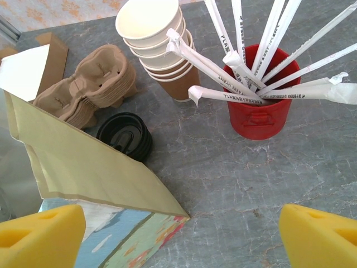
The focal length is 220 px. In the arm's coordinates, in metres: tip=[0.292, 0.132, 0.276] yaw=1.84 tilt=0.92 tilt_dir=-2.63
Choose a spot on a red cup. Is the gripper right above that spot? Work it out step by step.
Red cup: at (259, 112)
Going straight down, the gripper lands at: (235, 226)
Gap right in the picture ~ 0.050 m
Gap up in the picture ~ 0.126 m
Picture right, in the arm's axes = (cos(yaw), sin(yaw)) = (cos(1.84), sin(1.84)) = (-0.266, 0.964)
Picture up, in the arm's axes = (-sin(yaw), cos(yaw)) = (-0.964, -0.266)
Move = gap right * picture right + gap up * picture up = 0.050 * (-0.266, 0.964) + 0.126 * (-0.964, -0.266) = (-0.135, 0.015) m
Target = tip + move = (0.292, 0.132) + (-0.135, 0.015) = (0.157, 0.147) m
Distance to move = sqrt((-0.135)**2 + 0.015**2) = 0.136 m
Lined up (within 0.02 m)? 0.136 >= 0.02, so no
